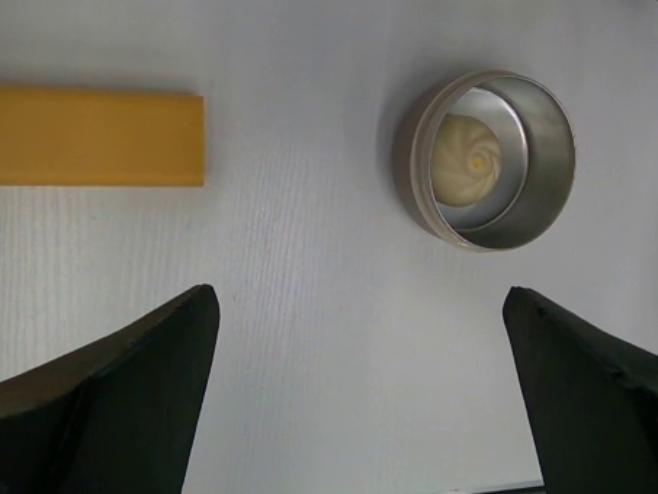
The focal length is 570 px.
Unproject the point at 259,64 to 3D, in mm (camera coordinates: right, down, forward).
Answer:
(-42, -110, 340)

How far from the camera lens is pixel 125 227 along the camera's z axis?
0.337m

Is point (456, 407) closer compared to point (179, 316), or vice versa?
point (179, 316)

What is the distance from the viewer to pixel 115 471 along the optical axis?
9.3 cm

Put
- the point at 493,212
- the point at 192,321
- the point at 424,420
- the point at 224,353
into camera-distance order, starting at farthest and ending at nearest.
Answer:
1. the point at 424,420
2. the point at 493,212
3. the point at 224,353
4. the point at 192,321

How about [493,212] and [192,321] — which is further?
[493,212]

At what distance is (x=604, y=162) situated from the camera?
427 millimetres

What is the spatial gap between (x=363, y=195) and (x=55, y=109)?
18.4cm

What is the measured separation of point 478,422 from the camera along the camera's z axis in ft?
1.436

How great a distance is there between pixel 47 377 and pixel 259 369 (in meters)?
0.293

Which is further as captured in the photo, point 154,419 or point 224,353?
point 224,353

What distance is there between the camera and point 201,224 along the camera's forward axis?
1.146ft

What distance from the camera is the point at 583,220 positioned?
1.414 feet

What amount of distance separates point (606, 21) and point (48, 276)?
41.8cm

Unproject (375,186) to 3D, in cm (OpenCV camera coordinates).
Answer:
(3.1, -4.0, 37.6)

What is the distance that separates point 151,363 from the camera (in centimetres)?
10.7

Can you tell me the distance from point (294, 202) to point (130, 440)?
0.272 metres

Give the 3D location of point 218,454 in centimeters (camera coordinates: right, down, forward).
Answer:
(-7.2, 13.5, 38.1)

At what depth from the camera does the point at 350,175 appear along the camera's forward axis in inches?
14.58

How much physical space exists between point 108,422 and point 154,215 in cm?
26.4

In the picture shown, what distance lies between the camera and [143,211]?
33.8 centimetres

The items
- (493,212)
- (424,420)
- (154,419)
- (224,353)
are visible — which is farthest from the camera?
(424,420)

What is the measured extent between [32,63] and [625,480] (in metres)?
0.330
